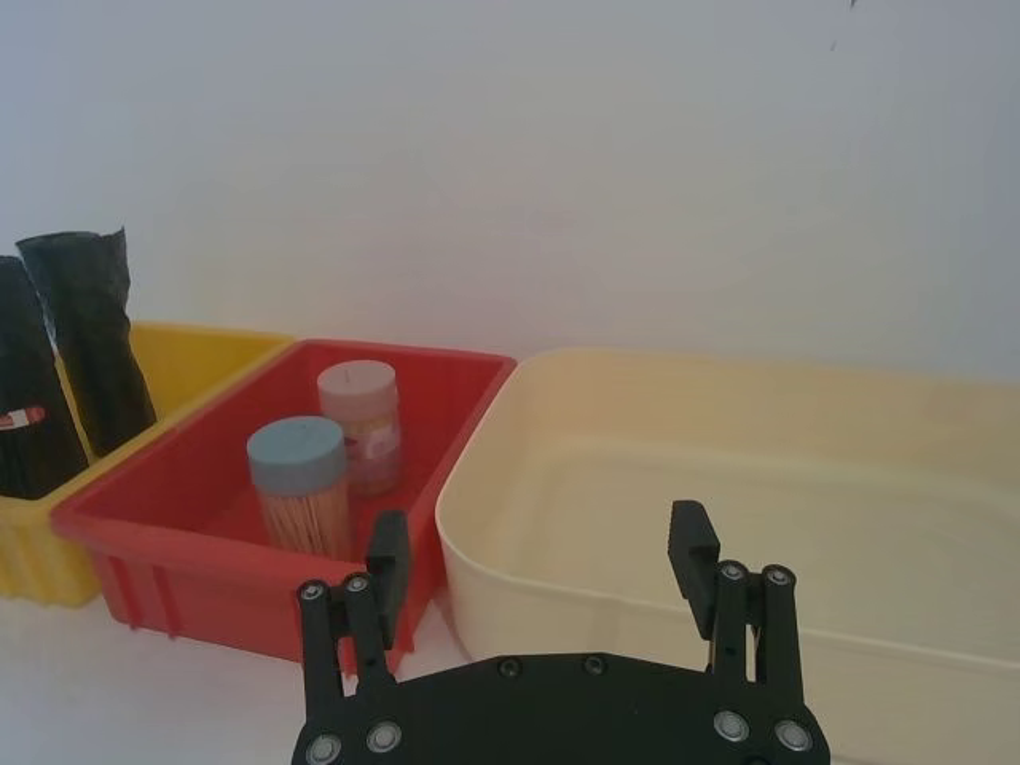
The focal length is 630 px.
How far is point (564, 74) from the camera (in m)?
0.420
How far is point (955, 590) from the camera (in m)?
0.334
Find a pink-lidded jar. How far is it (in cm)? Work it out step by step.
Pixel: (359, 397)
Endpoints: (354, 360), (369, 495)
Size in the image = sqrt((369 - 354)^2 + (495 - 360)^2) = 136 px
True size ≈ 8.9 cm
Depth = focal length * true size / size in the image = 630 * 8.9 / 136 = 41.2 cm
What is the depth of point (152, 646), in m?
0.319
